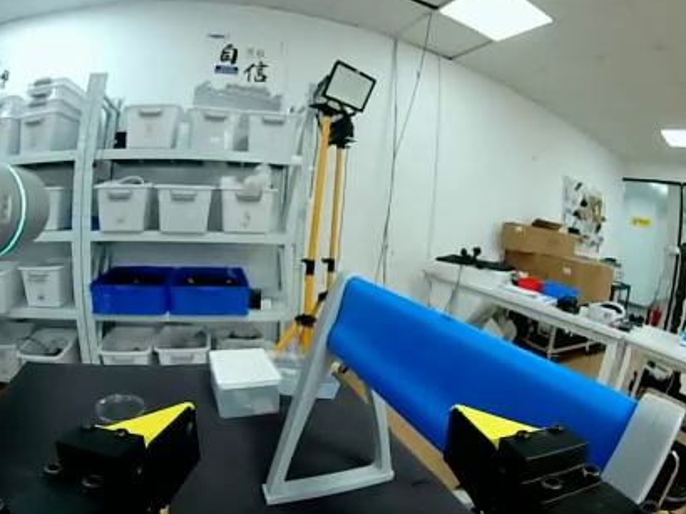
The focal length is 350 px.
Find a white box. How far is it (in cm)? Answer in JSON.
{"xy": [245, 382], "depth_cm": 52.4}
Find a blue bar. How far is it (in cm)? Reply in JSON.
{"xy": [486, 374], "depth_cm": 16.1}
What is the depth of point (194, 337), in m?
2.055
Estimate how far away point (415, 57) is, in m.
2.430
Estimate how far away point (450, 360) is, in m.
0.186
